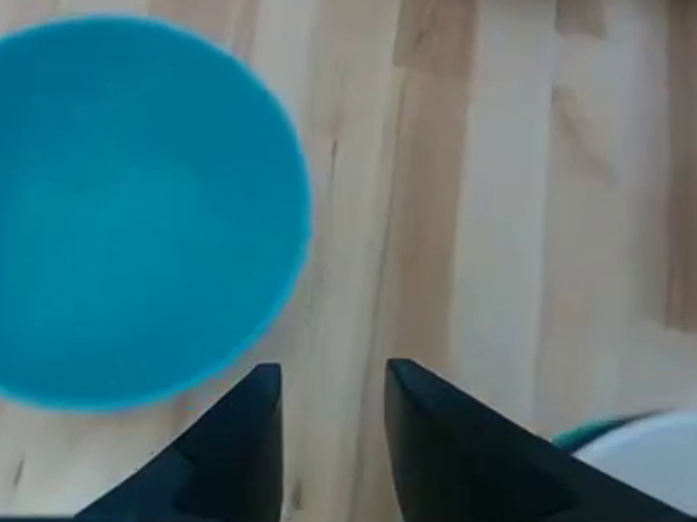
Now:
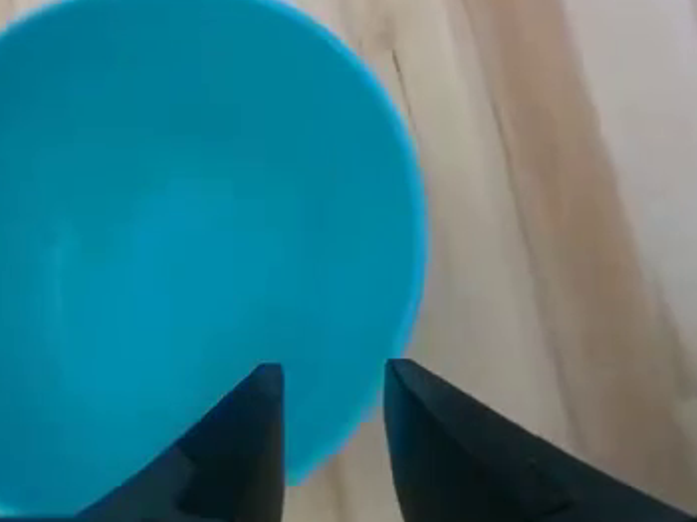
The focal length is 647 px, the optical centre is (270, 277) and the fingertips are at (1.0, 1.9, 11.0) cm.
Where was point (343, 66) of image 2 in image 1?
[279, 127]
